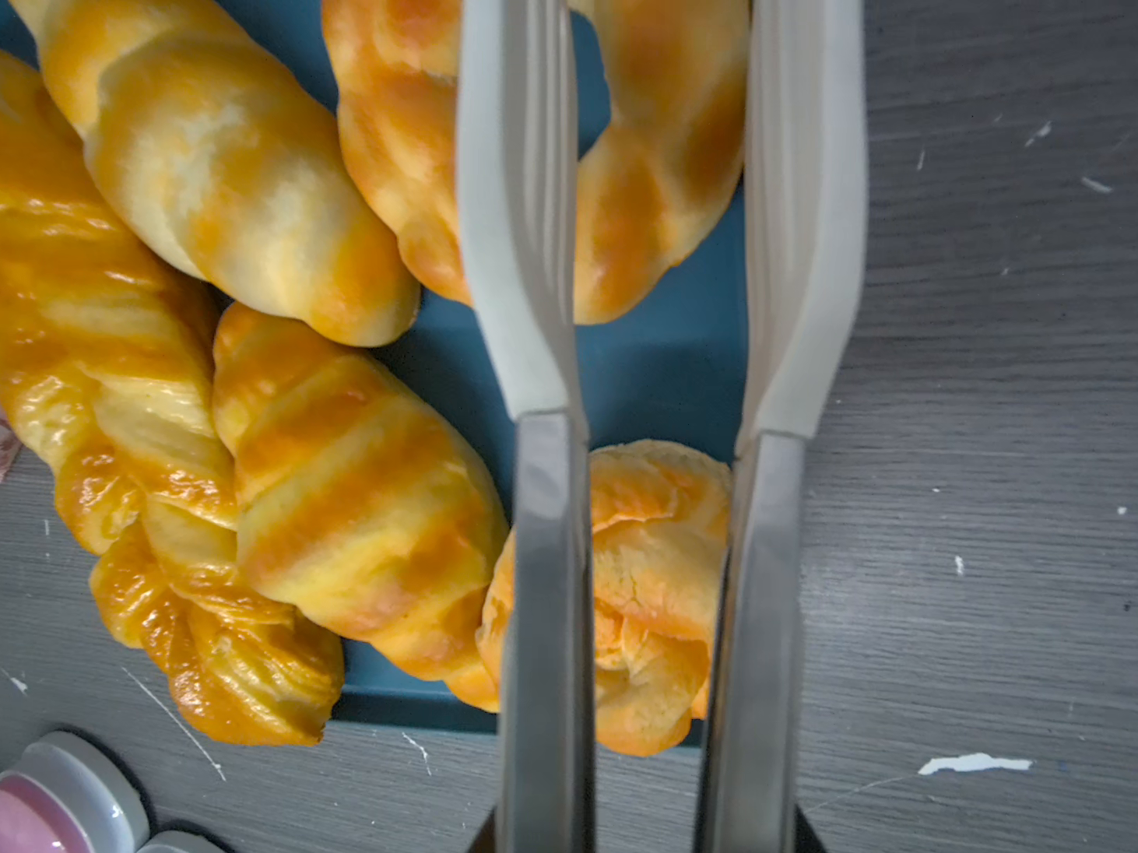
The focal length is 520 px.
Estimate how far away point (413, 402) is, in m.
0.157
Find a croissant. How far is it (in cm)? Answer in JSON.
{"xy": [211, 144], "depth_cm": 12.9}
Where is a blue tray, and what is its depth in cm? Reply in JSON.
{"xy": [662, 364], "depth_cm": 15.6}
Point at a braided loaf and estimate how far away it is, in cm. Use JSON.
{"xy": [372, 517], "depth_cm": 14.3}
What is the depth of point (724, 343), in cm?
15.1
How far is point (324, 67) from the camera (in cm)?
14.8
